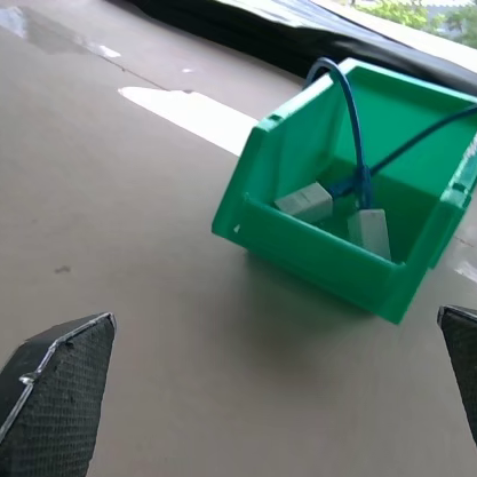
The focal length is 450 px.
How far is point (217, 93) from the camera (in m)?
0.465
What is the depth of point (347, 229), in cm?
31.5
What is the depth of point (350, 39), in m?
0.532
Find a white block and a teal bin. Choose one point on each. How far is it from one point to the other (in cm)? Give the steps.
White block: at (368, 223), depth ≈ 30.0 cm
Teal bin: at (302, 145), depth ≈ 29.6 cm
Gap across the image ≈ 6.8 cm
Depth gap = 30.0 − 29.6 = 0.4 cm
Distance = √(gap across the image² + depth gap²) = √(6.8² + 0.4²) = 6.8 cm
